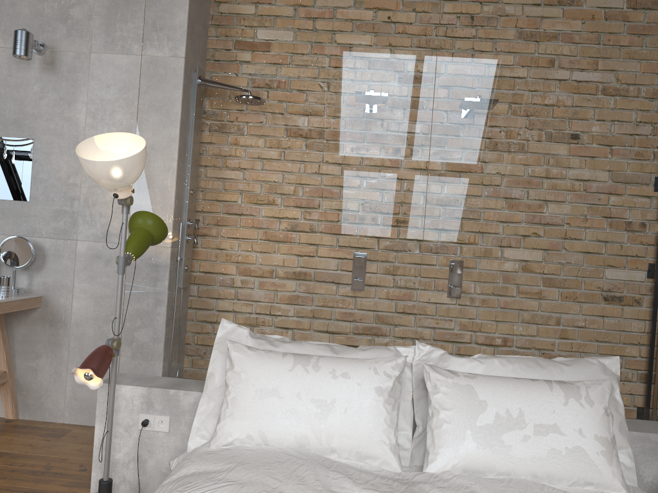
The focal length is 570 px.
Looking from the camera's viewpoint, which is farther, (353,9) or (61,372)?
(61,372)

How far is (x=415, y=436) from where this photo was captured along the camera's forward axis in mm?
2272

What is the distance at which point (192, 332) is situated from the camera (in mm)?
2730

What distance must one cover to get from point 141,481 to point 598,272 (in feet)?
7.45

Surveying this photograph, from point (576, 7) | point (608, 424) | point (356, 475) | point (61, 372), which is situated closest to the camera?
point (356, 475)

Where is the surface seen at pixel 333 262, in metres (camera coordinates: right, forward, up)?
(0.02, 2.69, -0.08)

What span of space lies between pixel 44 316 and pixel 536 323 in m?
2.79

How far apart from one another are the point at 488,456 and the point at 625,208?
1354 mm

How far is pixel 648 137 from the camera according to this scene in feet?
8.54

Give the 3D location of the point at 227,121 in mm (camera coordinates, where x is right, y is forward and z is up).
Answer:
(-486, 2721, 600)

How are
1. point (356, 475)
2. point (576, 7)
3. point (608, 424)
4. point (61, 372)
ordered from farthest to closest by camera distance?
point (61, 372)
point (576, 7)
point (608, 424)
point (356, 475)

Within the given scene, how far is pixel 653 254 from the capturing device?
8.53 ft

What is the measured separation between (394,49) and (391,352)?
1.40 m

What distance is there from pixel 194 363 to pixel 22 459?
3.39 feet

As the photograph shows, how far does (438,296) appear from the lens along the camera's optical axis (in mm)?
2660

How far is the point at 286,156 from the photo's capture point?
8.87 ft

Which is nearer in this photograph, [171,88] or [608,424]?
[608,424]

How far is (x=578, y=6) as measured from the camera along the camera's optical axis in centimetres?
262

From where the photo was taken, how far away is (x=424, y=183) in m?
2.66

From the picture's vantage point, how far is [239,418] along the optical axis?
6.82 ft

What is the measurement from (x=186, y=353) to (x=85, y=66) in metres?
1.90

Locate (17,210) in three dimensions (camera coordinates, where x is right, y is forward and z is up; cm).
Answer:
(-188, 344, 22)

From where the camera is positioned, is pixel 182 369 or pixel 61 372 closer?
pixel 182 369
